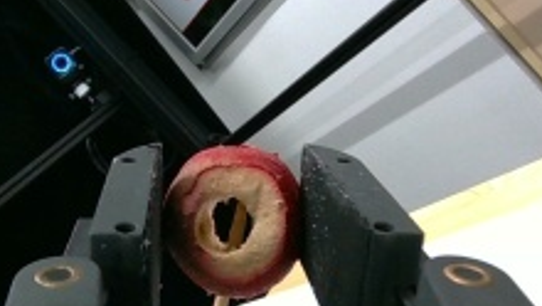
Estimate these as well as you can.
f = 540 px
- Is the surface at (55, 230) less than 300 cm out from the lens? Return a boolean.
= true
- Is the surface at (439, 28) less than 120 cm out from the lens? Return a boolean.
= false
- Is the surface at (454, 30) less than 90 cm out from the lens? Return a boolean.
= false
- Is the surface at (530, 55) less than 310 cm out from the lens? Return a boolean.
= true
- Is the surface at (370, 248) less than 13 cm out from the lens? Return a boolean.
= true
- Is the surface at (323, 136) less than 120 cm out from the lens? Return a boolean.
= false
